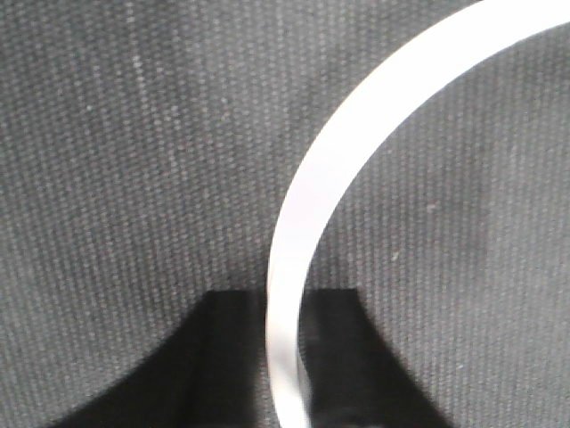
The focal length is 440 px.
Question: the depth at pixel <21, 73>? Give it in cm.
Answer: 10.1 centimeters.

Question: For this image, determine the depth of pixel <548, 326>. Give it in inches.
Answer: 5.0 inches.

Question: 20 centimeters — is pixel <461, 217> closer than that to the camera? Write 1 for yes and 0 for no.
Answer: 1

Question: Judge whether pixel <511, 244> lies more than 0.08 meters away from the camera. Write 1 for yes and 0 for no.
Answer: 1

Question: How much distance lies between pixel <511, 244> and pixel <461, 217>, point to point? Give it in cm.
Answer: 1.7 centimeters.

